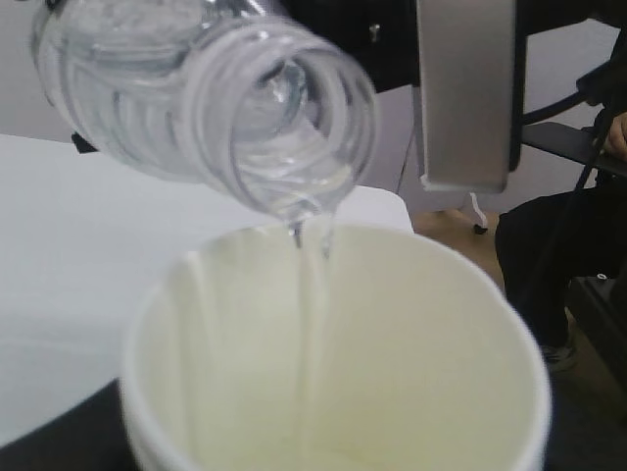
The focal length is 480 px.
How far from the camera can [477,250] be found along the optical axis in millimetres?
2138

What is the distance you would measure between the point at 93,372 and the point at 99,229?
0.153 metres

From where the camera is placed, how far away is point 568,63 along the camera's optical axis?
66.38 inches

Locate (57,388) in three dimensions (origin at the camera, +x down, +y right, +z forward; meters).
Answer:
(0.087, -0.132, 0.251)

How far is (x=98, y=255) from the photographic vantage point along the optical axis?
0.355m

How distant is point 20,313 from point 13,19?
22.84 inches

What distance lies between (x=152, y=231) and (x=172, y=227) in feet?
0.057

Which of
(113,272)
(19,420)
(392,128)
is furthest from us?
(392,128)

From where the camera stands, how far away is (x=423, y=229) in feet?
7.292

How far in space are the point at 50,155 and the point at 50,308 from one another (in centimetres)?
24.9

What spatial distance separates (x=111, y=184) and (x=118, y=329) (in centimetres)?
20.2

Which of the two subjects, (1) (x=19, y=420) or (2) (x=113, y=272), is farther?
(2) (x=113, y=272)

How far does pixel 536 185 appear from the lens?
236.9cm

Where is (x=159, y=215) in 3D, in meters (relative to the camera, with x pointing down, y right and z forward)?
(-0.004, -0.133, 0.417)

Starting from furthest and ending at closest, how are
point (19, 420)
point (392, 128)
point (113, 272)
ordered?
point (392, 128) → point (113, 272) → point (19, 420)

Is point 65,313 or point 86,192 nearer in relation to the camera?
point 65,313

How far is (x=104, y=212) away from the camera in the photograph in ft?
1.344

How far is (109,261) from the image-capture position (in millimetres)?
351

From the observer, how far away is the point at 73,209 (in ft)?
1.332

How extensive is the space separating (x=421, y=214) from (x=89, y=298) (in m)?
2.163

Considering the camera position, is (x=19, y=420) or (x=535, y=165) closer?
(x=19, y=420)

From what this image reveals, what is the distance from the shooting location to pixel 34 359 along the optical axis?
26.5 centimetres

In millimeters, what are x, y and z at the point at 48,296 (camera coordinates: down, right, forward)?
(49, -169, 310)
